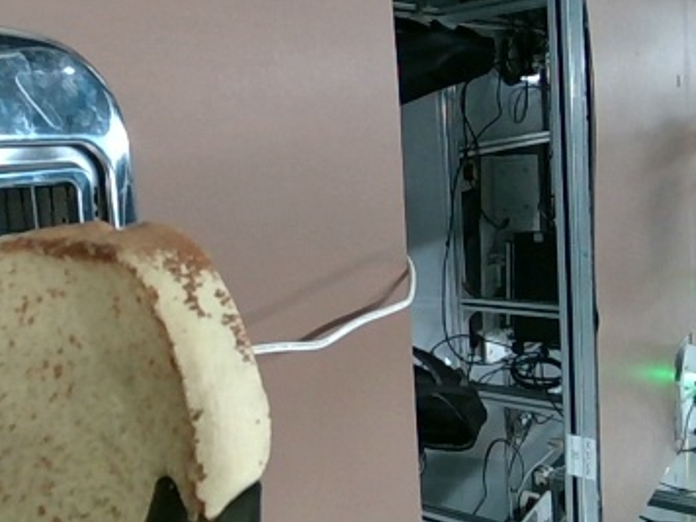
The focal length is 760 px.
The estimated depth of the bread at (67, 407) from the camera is 0.162 m.
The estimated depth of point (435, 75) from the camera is 1.543 m.
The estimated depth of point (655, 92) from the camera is 1.691 m.
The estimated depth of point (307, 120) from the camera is 0.687 m.
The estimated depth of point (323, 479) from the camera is 0.728 m.
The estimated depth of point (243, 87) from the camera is 0.615 m.
